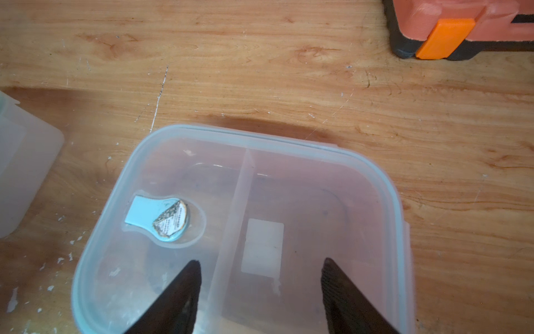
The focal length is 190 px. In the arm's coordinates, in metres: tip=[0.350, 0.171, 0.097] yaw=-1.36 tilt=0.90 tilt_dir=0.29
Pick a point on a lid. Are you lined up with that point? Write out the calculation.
Lid: pixel (280, 203)
Going straight down, the gripper lands at: (271, 263)
Gap right in the image ≈ 0.010 m
Gap up in the image ≈ 0.051 m
Image right, in the arm's axes = (cos(yaw), sin(yaw)) = (cos(-1.36), sin(-1.36)) = (0.209, -0.978)
Image up, in the arm's axes = (-sin(yaw), cos(yaw)) = (0.978, 0.209)
Move = gap right × image right + gap up × image up = 0.010 × (0.209, -0.978) + 0.051 × (0.978, 0.209) = (0.052, 0.001) m
Target = tip + move = (0.350, 0.171) + (0.052, 0.001) = (0.402, 0.172) m
Length of the move = √(0.052² + 0.001²) = 0.052 m
Lined up (within 0.02 m)? 0.052 ≥ 0.02, so no
